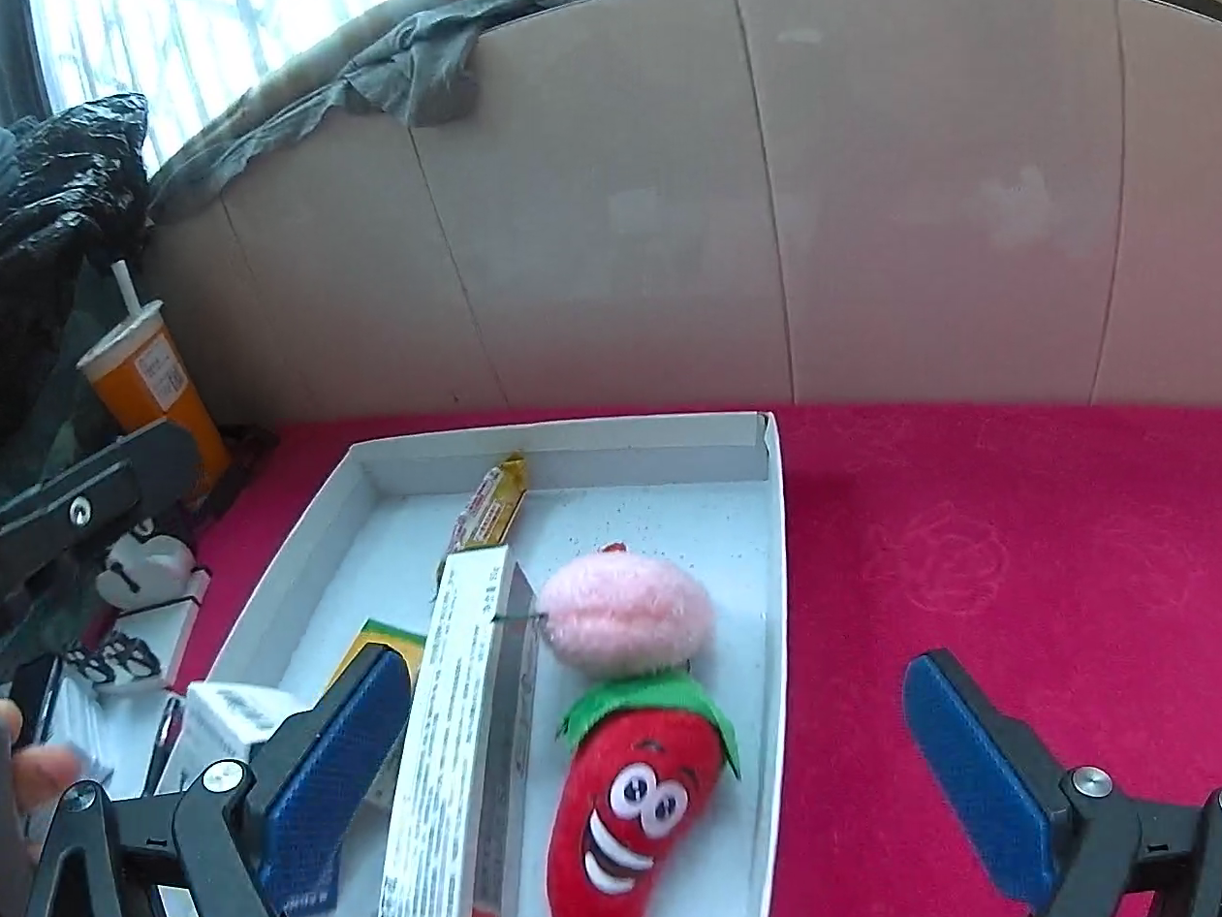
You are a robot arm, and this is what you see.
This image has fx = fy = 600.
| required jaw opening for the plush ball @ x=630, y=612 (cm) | 5.6 |
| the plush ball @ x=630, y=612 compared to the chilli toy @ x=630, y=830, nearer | chilli toy |
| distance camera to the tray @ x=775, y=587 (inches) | 8.4 |
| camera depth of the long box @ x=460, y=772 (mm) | 166 |
